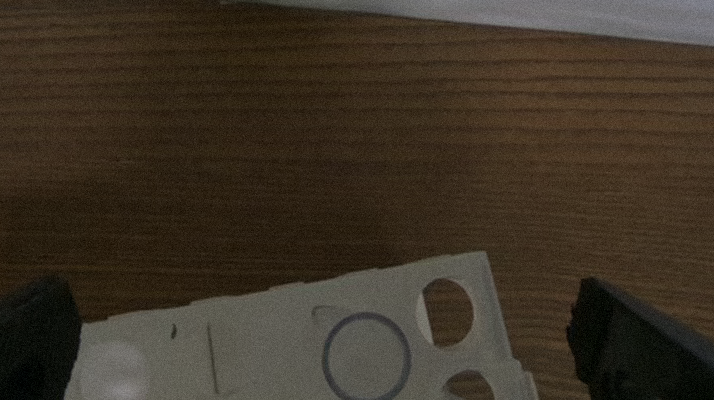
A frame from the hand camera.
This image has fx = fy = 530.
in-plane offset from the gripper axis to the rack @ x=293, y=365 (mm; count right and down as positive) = -8, 39
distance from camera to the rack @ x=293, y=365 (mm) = 135
